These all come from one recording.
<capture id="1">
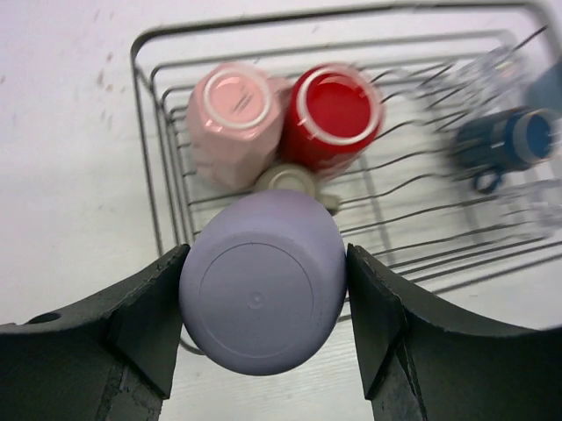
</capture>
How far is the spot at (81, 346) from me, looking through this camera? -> 2.7 inches
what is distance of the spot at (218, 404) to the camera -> 12.7 inches
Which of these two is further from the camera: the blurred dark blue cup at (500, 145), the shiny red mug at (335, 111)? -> the blurred dark blue cup
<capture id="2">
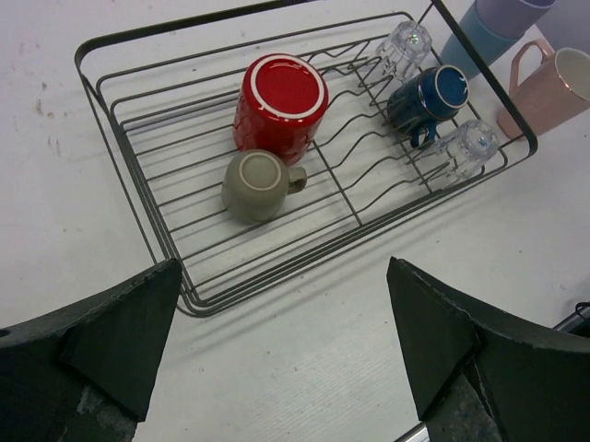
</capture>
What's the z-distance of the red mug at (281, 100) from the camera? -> 12.9 inches
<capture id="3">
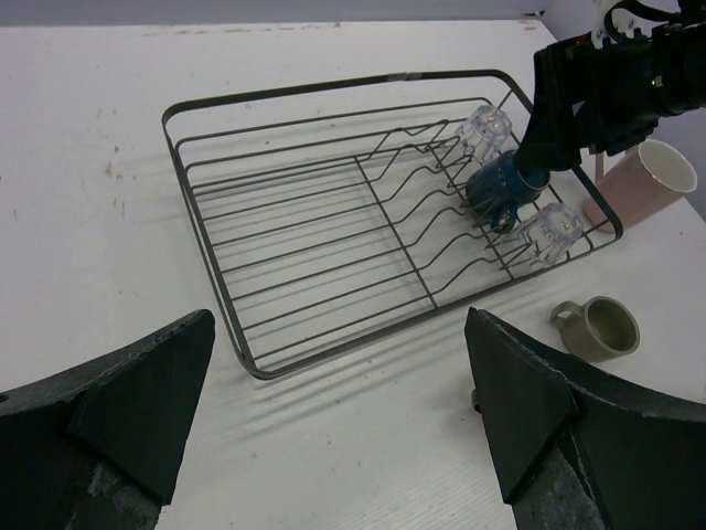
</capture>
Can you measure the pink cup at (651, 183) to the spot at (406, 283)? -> 12.7 inches
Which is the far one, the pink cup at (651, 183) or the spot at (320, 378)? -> the pink cup at (651, 183)
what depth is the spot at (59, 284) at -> 15.0 inches
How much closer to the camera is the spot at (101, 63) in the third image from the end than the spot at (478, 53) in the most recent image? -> 14.0 inches
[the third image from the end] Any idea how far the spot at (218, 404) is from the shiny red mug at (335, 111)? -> 11.4 inches
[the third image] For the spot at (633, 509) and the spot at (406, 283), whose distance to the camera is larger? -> the spot at (406, 283)
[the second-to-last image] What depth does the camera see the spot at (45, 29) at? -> 16.3 inches
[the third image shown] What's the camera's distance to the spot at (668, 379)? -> 20.0 inches
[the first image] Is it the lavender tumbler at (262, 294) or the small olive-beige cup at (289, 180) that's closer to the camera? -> the lavender tumbler
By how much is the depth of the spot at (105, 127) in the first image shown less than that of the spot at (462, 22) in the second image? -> 4.7 inches
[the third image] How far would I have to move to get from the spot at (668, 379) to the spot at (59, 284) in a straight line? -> 26.1 inches
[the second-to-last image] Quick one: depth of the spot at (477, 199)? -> 19.1 inches
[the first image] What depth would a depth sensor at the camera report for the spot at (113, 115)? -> 14.3 inches
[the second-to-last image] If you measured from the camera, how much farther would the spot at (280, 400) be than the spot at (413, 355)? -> 9.0 inches
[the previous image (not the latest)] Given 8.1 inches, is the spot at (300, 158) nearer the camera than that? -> no
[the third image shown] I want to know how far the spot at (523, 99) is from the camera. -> 20.0 inches
